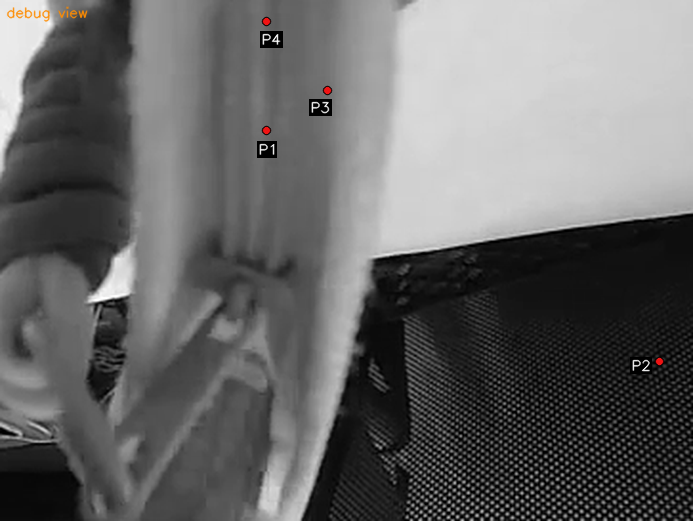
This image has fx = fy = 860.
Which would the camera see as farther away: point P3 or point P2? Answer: Point P2
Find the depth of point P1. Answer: ~9.1 cm
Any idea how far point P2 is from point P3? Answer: ~52.2 cm
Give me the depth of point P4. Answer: ~9.0 cm
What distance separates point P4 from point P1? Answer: ~1.2 cm
